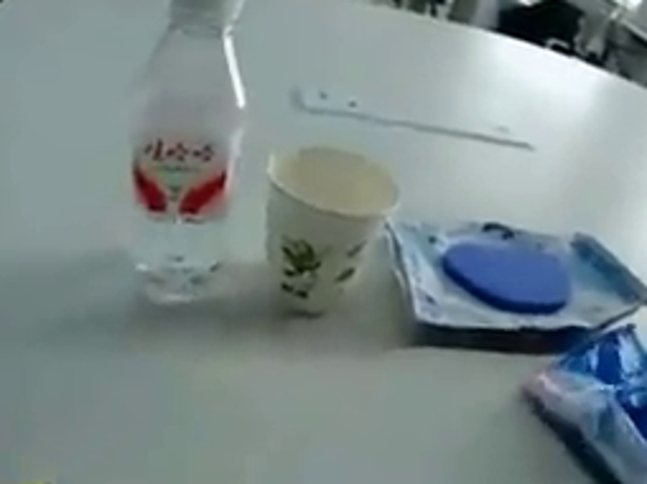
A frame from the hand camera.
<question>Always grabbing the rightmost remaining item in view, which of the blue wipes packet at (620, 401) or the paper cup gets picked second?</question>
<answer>The paper cup.</answer>
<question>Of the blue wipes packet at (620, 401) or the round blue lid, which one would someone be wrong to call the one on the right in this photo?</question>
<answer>The round blue lid.</answer>
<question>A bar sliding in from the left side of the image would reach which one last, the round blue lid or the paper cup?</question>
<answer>The round blue lid.</answer>
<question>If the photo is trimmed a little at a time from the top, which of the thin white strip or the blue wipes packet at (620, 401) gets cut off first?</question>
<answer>The thin white strip.</answer>
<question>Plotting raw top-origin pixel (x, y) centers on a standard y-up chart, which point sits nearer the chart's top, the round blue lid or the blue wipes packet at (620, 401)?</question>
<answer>The blue wipes packet.</answer>
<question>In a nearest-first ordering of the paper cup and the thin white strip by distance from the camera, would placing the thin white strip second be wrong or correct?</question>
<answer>Correct.</answer>
